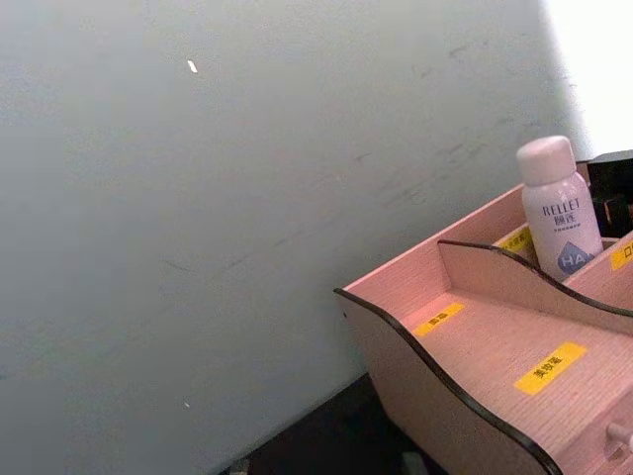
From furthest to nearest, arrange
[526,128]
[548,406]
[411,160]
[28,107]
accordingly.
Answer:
1. [526,128]
2. [411,160]
3. [28,107]
4. [548,406]

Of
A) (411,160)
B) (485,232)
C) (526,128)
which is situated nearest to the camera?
(485,232)

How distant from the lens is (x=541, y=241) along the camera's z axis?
32.4cm

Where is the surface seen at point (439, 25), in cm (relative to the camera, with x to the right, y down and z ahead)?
(12.8, -21.7, 40.7)

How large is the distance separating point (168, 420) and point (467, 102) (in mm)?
464

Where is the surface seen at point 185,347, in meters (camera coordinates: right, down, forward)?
(-0.130, 0.114, 0.382)

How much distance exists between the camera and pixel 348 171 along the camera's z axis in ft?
1.325

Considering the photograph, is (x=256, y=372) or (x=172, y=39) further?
(x=256, y=372)

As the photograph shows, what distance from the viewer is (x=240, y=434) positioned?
419 millimetres

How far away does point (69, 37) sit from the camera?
0.305 m

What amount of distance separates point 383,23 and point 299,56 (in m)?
0.096

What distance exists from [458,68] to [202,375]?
42.3cm

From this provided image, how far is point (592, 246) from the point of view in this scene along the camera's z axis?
1.013 ft

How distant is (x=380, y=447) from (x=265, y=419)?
13.3cm

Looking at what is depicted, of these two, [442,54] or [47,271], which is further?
[442,54]

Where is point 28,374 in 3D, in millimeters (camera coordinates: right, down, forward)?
(-255, 126, 340)

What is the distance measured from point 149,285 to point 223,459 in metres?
0.211

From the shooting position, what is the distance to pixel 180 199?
35.5 cm

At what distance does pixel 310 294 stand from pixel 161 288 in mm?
148

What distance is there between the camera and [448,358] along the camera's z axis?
0.990ft

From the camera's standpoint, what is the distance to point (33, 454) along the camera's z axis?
13.94 inches

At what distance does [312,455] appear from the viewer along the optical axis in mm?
378

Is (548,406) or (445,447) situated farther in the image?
(445,447)
